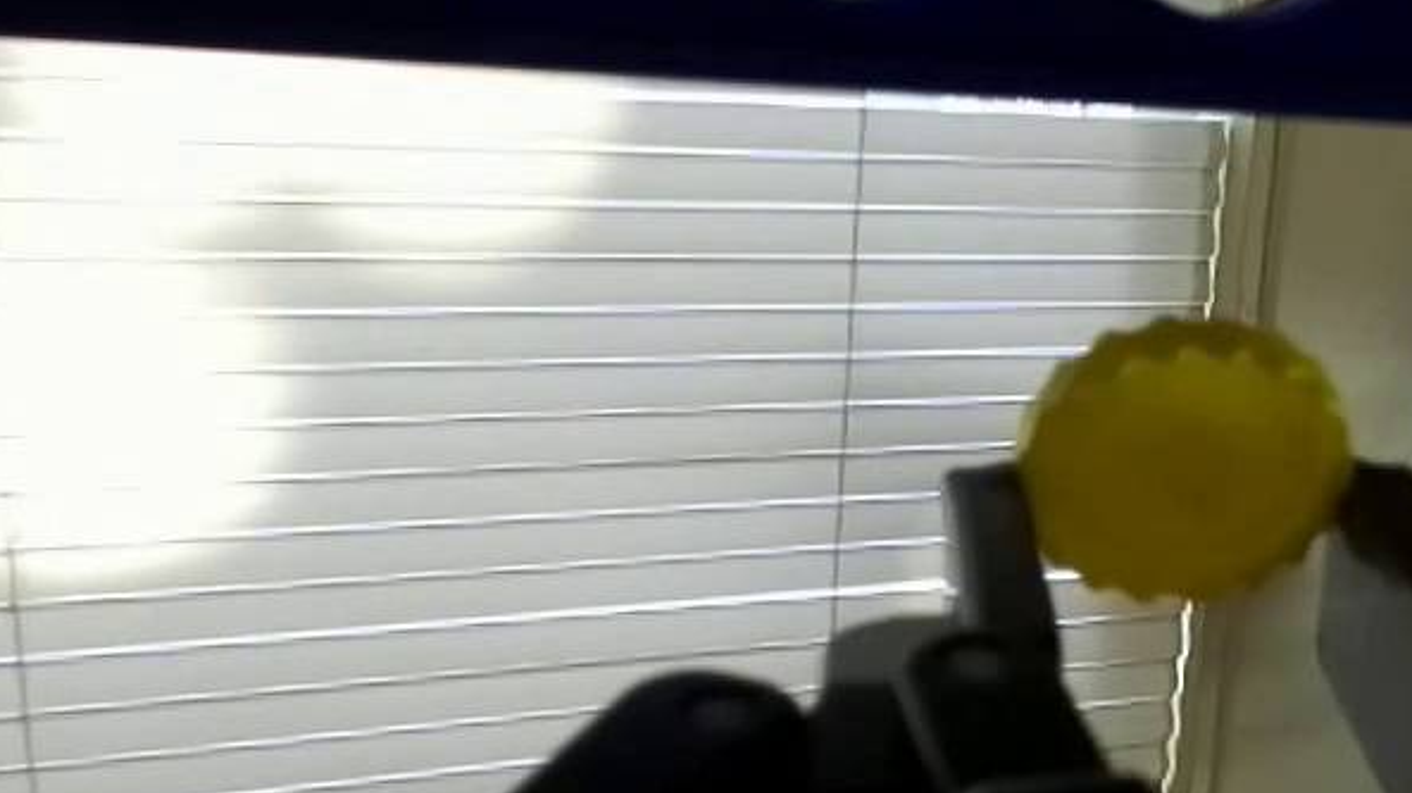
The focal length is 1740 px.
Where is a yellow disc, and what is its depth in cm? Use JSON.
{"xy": [1186, 439], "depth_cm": 16.8}
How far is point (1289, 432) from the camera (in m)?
0.167
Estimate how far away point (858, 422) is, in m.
0.743
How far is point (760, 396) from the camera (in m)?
0.724
